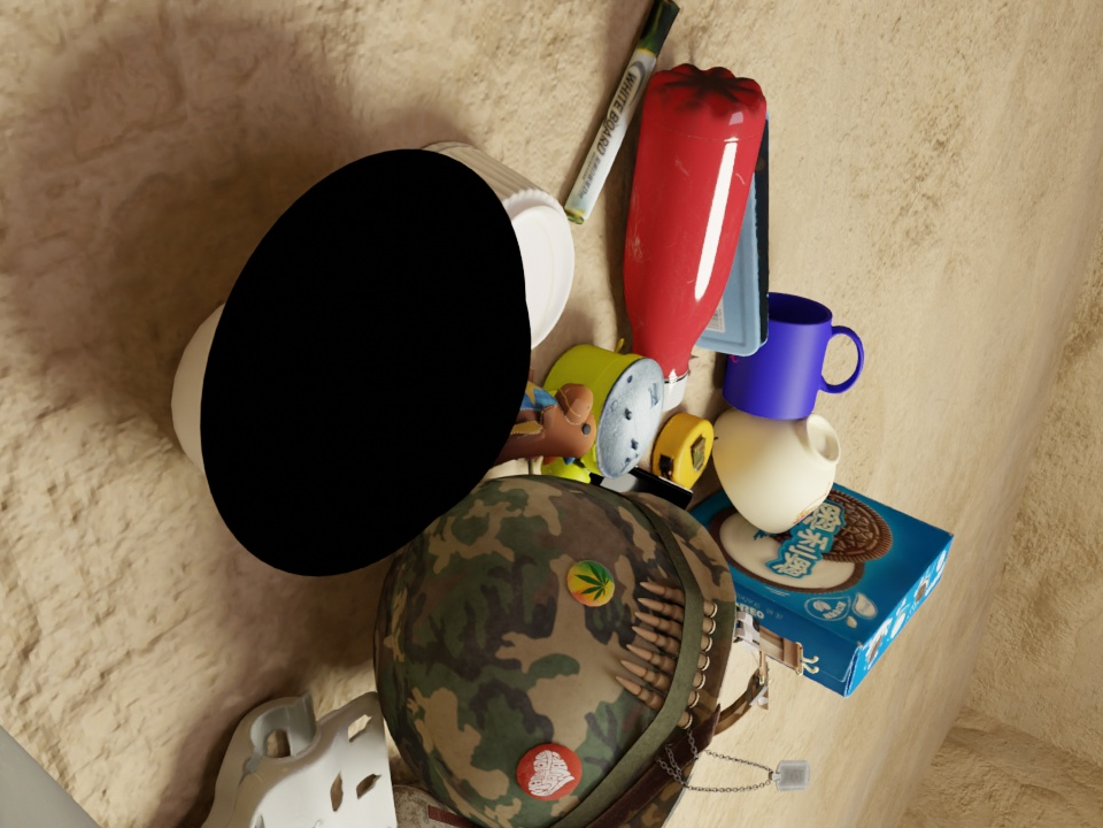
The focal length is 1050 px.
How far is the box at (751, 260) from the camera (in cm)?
75.2
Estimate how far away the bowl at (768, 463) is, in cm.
90.8
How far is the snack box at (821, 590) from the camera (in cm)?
93.9
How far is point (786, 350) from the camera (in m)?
0.842
